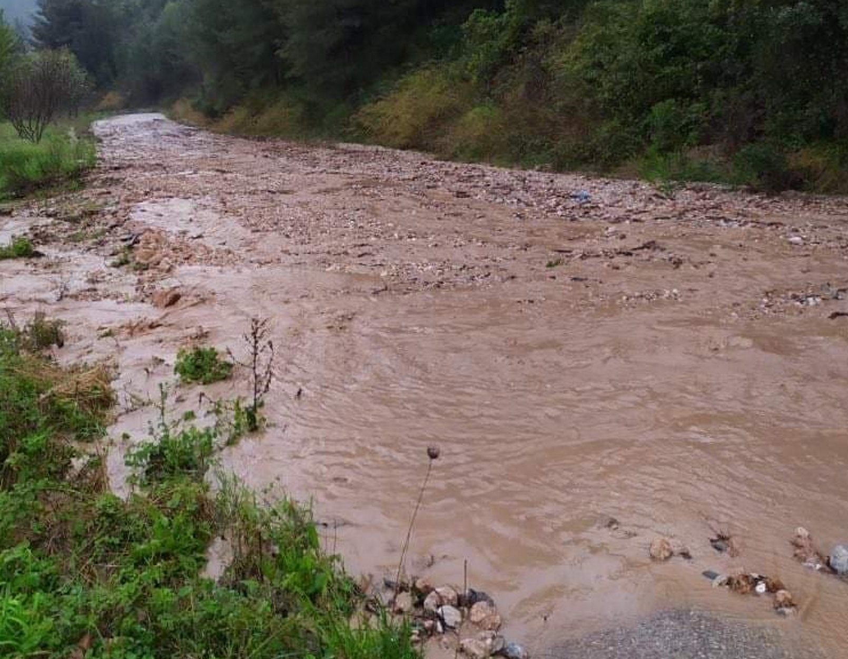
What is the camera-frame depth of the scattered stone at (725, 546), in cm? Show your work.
Opposite edges: (709, 539), (738, 549)
True size across the line of sight ≈ 14.0 cm
Size in the image = sqrt((738 - 709)^2 + (549 - 539)^2) = 31 px
Focal length ≈ 730 px
Distance = focal length * true size / size in the image = 730 * 14.0 / 31 = 329.7 cm
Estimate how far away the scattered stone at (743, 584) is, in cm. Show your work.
Opposite edges: (726, 583), (756, 583)
True size across the line of sight ≈ 12.3 cm
Size in the image = 756 - 726 = 30 px
Distance = focal length * true size / size in the image = 730 * 12.3 / 30 = 299.3 cm
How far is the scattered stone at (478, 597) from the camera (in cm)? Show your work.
Opposite edges: (460, 604), (493, 600)
True size across the line of sight ≈ 13.6 cm
Size in the image = sqrt((493 - 460)^2 + (604 - 600)^2) = 33 px
Distance = focal length * true size / size in the image = 730 * 13.6 / 33 = 300.8 cm
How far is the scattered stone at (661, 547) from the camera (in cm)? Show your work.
Opposite edges: (648, 549), (673, 549)
True size across the line of sight ≈ 11.3 cm
Size in the image = 673 - 648 = 25 px
Distance = focal length * true size / size in the image = 730 * 11.3 / 25 = 330.0 cm
